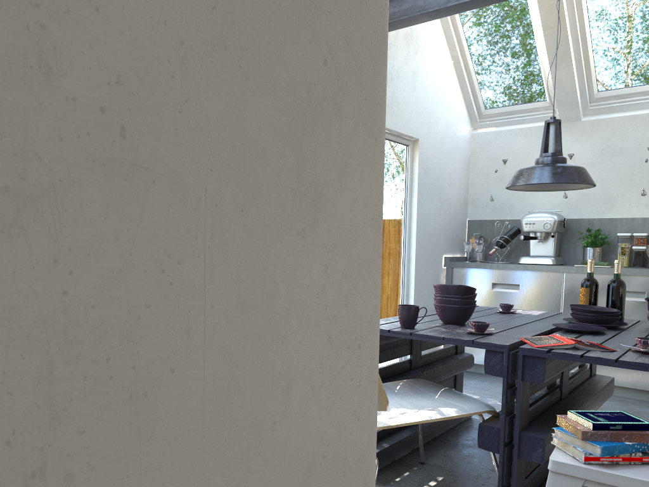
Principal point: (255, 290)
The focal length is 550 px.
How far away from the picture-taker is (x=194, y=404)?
1.98 ft

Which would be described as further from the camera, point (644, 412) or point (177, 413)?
point (644, 412)

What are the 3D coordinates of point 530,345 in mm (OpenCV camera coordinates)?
(1132, 225, 2289)

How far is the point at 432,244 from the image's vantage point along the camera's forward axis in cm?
517

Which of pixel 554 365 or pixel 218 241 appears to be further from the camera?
pixel 554 365

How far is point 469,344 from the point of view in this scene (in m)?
2.38

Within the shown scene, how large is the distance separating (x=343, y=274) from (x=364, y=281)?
0.20 ft

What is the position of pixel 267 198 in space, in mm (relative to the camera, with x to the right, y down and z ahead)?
(15, -111, 670)

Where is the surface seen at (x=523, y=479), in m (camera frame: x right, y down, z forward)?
(1.13, 0.80, 2.36)

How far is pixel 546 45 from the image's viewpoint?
467cm

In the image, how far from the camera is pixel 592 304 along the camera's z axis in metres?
3.14

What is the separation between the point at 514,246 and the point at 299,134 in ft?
17.6

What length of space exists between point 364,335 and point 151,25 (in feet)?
1.75

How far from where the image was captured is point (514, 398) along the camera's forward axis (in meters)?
2.34

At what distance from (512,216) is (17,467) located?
19.0 ft

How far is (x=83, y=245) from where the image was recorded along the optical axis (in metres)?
0.49

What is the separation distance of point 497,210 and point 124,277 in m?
5.70

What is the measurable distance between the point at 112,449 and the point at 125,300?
142 mm

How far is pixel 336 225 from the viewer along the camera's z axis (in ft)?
2.58

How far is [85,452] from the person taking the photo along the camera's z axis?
0.51 metres

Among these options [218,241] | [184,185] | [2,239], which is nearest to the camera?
[2,239]

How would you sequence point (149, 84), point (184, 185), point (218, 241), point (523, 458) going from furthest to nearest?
1. point (523, 458)
2. point (218, 241)
3. point (184, 185)
4. point (149, 84)
